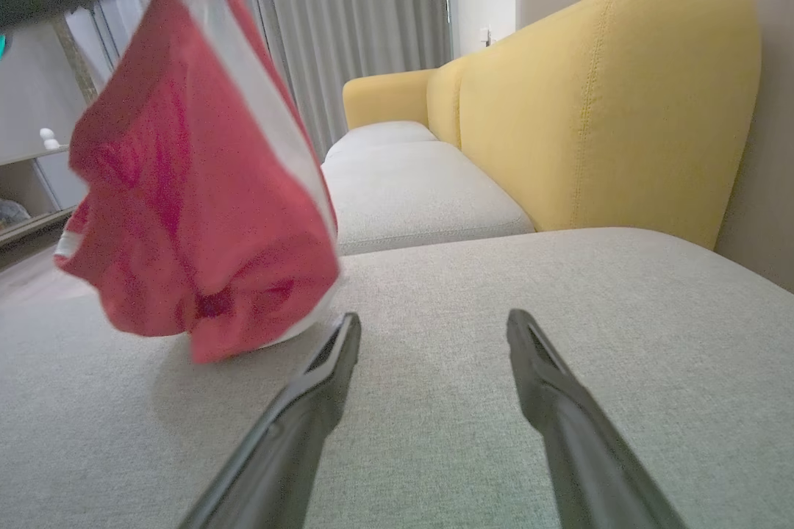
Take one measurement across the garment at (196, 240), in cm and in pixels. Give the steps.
True span ≈ 18.1 cm
Endpoints: (126, 48), (238, 353)
Span in the image = √((238 - 126)² + (353 - 48)²) = 325 px
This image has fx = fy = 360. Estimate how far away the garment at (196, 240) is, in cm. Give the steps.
Distance from the camera = focal length × true span / span in the image = 360 × 18.1 / 325 = 20.0 cm
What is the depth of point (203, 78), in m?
0.165
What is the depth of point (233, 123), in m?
0.179
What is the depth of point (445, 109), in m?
1.770
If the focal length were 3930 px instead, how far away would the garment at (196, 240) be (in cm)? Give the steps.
Distance from the camera = focal length × true span / span in the image = 3930 × 18.1 / 325 = 218.9 cm
